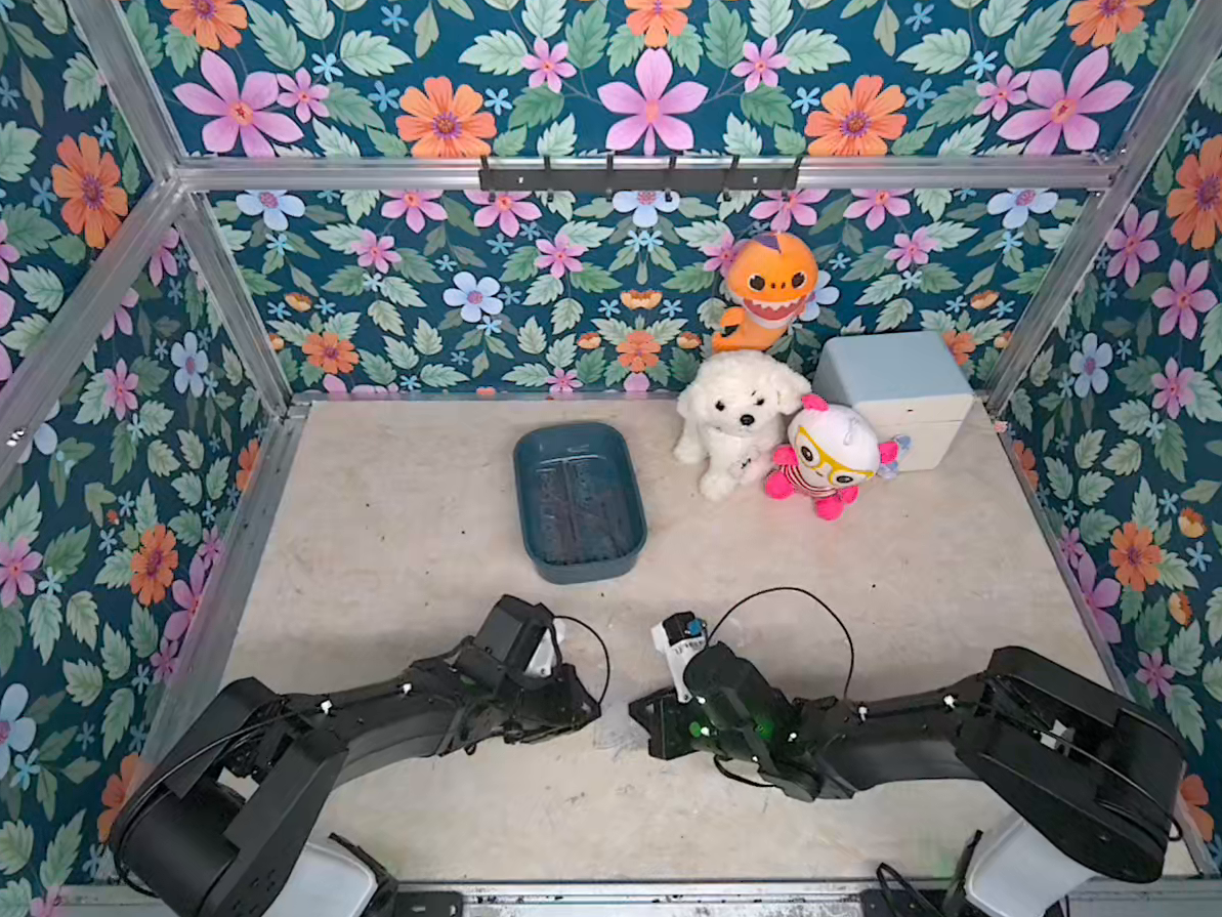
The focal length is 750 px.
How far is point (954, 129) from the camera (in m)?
0.924
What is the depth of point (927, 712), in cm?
55.2
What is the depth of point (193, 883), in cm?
43.0
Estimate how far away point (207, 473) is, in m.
1.083
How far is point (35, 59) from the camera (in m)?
0.745
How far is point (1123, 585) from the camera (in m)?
0.990
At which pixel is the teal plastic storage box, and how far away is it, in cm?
(579, 488), 111.9 cm
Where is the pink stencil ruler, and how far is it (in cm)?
(567, 495), 109.4 cm
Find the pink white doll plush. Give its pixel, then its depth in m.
(832, 451), 0.965 m
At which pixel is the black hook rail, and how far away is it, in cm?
(662, 174), 93.0 cm
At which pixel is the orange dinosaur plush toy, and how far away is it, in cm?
(772, 279), 98.3 cm
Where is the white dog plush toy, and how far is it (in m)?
(733, 405), 0.981 m
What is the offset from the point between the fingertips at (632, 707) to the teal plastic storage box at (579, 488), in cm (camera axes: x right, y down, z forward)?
-6.9, -25.2, 23.1
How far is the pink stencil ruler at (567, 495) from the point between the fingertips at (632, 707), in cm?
32.9
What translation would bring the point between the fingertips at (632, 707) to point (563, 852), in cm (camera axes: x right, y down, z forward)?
-7.8, 13.0, -8.1
